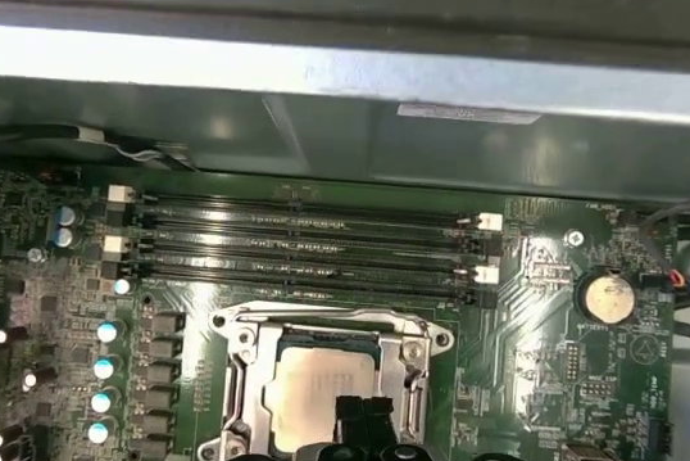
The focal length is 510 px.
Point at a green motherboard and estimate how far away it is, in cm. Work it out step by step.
Location: (536, 295)
Endpoints: (9, 344), (669, 360)
Size in pixels = √((669 − 9)² + (360 − 344)²) = 660 px
Physical size ≈ 28.0 cm
Distance = focal length × physical size ÷ size in pixels = 510 × 28.0 ÷ 660 = 21.6 cm
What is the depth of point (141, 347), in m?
0.215
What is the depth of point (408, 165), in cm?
17.6
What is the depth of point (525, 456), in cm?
21.0
